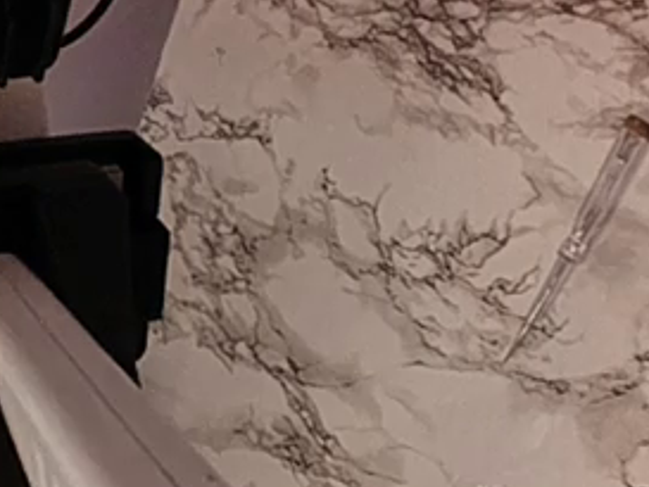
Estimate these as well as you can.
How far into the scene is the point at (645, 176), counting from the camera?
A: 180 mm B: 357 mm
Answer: B
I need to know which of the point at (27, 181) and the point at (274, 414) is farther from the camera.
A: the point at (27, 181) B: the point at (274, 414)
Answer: B
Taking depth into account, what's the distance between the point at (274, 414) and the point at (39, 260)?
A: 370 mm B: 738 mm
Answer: A
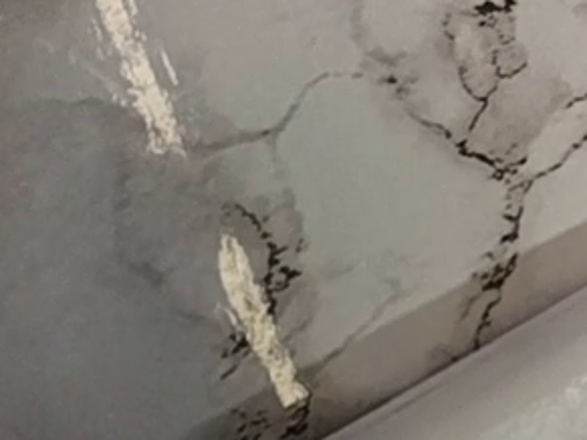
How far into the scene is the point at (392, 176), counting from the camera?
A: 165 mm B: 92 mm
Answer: B
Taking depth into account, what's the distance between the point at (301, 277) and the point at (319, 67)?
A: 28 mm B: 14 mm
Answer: A
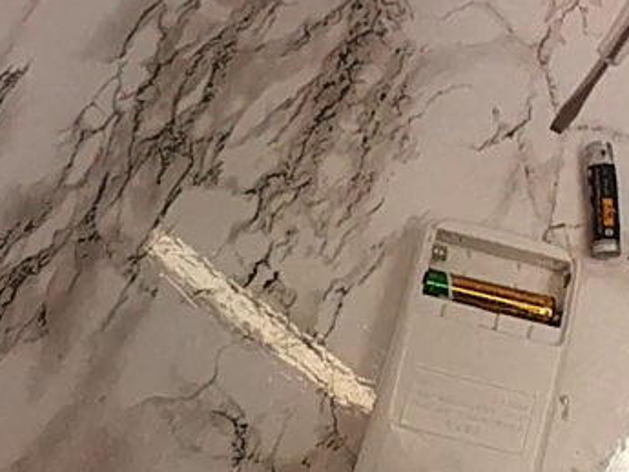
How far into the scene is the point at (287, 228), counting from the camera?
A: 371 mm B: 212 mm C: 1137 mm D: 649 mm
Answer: B
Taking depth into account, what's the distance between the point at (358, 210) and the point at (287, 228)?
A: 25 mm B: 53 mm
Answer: A
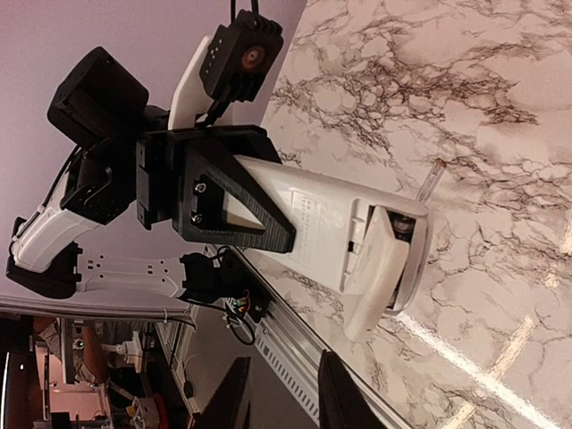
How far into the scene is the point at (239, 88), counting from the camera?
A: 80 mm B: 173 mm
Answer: B
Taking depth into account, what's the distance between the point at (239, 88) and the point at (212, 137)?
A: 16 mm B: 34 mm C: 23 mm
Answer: B
